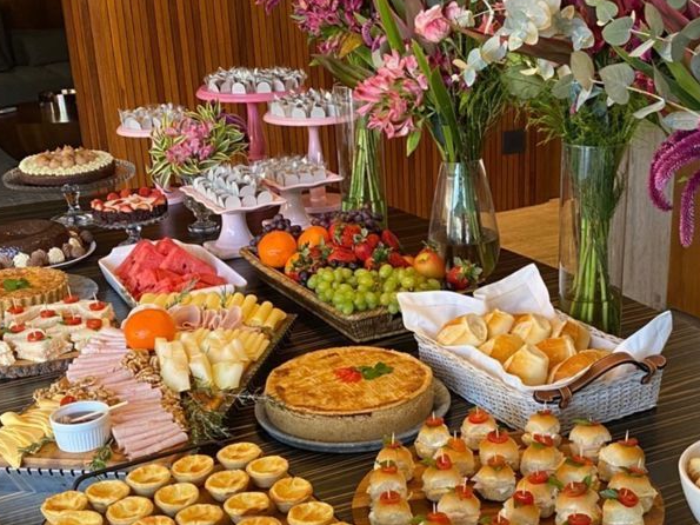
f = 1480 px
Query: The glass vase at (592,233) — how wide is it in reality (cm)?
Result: 8
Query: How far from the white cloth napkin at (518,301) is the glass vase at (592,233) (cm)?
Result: 14
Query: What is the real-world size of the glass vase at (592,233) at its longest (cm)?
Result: 23
